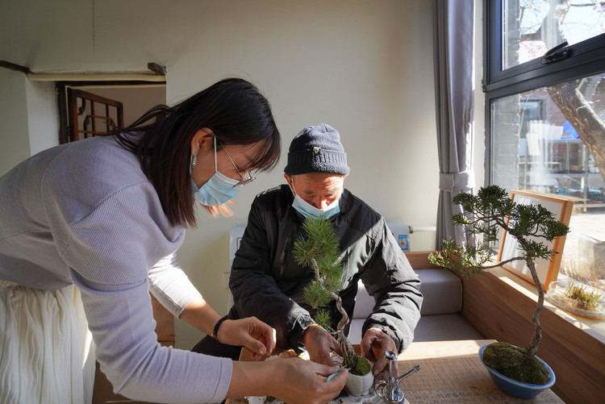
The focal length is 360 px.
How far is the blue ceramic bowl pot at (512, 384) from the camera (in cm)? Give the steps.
Edges: (478, 354), (555, 381)
True size ≈ 21.9 cm
Apparent size = √((555 − 478)² + (381 − 354)²) = 82 px
Distance from the camera = focal length × true size ÷ apparent size = 360 × 21.9 ÷ 82 = 96.1 cm
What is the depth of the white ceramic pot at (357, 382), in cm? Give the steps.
Edges: (345, 384), (373, 383)
True size ≈ 7.3 cm
Apparent size = √((373 − 345)² + (384 − 383)²) = 28 px
Distance from the camera = focal length × true size ÷ apparent size = 360 × 7.3 ÷ 28 = 93.9 cm
